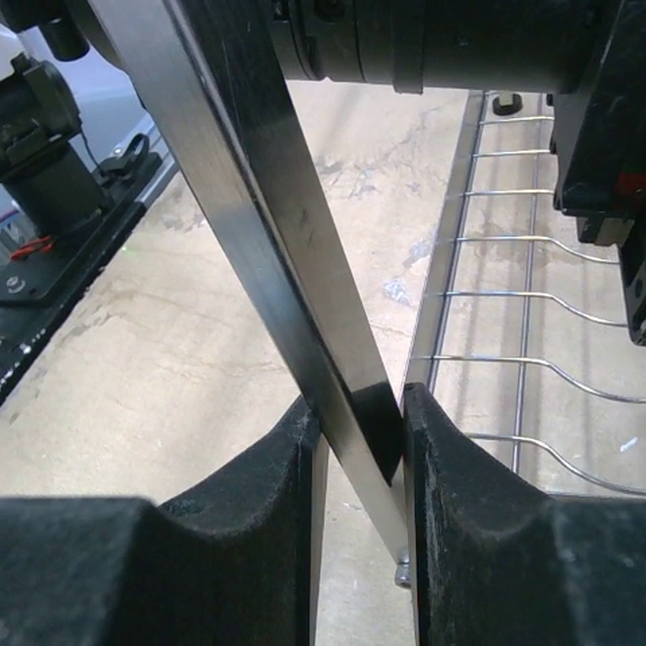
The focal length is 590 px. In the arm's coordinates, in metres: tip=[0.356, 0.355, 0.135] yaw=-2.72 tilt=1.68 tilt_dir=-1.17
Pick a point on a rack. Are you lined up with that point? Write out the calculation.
Rack: at (517, 308)
Going straight down, the gripper lands at: (448, 579)
Error right in the image ≈ 0.051 m
Error up in the image ≈ 0.140 m
Image right, in the arm's axes = (cos(yaw), sin(yaw)) = (cos(-2.72), sin(-2.72)) = (-0.912, -0.409)
Image up, in the arm's axes = (-sin(yaw), cos(yaw)) = (0.409, -0.912)
Move = error right · image right + error up · image up = 0.051 · (-0.912, -0.409) + 0.140 · (0.409, -0.912) = (0.011, -0.149) m
Target = tip + move = (0.356, 0.355) + (0.011, -0.149) = (0.367, 0.206) m
Distance to move = √(0.011² + (-0.149)²) = 0.149 m
Lined up (within 0.02 m)? 0.149 ≥ 0.02, so no
